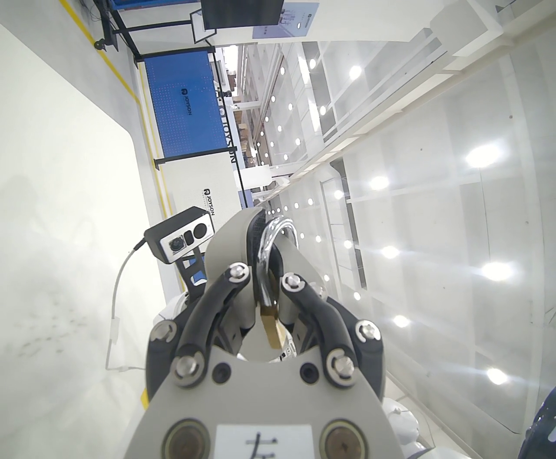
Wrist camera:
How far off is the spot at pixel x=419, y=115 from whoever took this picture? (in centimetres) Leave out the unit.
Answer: 445.1
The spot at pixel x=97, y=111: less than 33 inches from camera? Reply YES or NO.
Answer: YES
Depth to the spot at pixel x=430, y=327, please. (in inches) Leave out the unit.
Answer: 224.7
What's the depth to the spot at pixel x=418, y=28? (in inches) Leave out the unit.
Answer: 118.7
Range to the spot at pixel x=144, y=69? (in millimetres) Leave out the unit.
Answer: 2738
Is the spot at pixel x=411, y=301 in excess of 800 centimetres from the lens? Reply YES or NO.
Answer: NO
